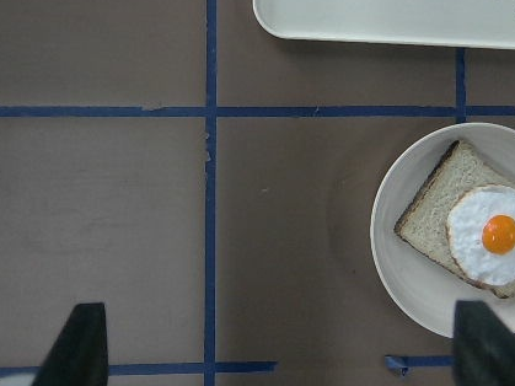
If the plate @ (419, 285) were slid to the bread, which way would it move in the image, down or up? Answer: Up
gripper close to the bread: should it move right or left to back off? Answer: Left
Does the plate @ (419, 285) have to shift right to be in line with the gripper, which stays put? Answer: No
